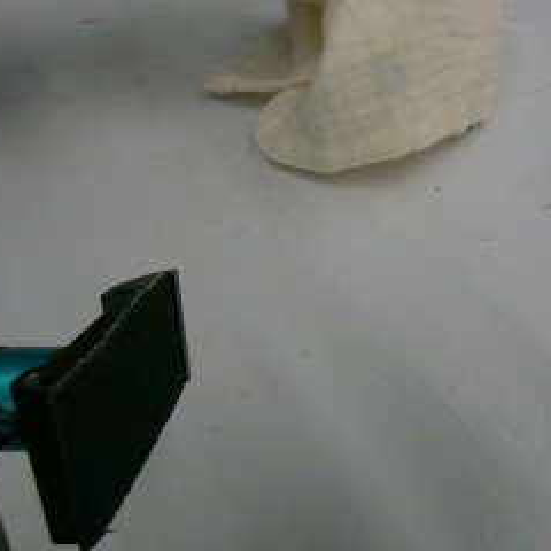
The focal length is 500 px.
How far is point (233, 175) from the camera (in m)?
0.213
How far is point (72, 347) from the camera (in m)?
0.069
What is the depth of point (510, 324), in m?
0.160
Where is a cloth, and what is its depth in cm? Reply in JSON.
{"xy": [377, 70], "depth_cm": 19.8}
